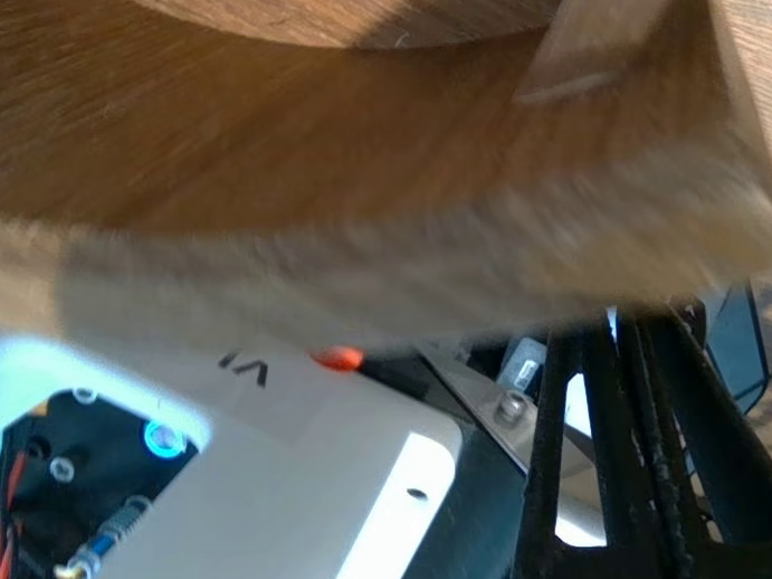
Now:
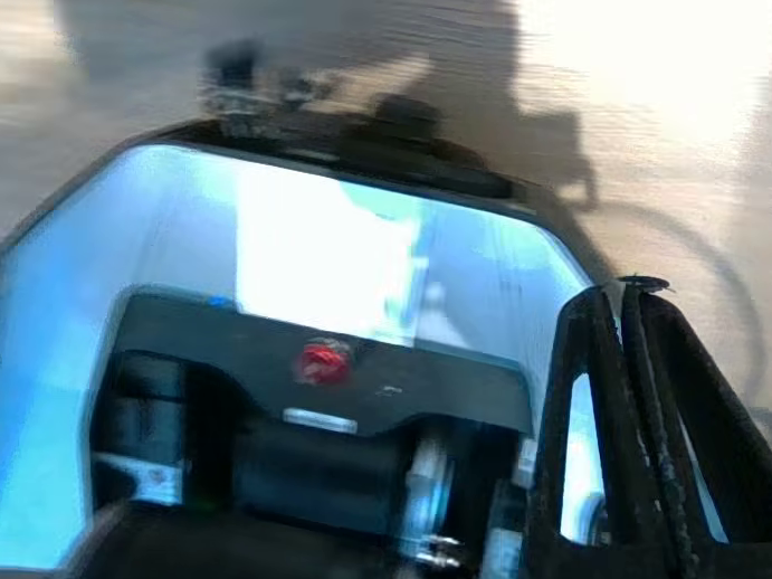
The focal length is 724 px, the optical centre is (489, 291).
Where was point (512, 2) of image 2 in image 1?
out of view
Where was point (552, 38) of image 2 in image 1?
out of view
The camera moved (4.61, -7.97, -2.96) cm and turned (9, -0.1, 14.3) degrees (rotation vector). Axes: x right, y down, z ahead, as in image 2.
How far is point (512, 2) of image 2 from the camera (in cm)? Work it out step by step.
Same point in image 1: out of view, so can't triangulate
Depth by eye ≈ 64.1 cm
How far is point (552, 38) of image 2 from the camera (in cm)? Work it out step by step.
Same point in image 1: out of view, so can't triangulate
Depth by eye ≈ 65.4 cm
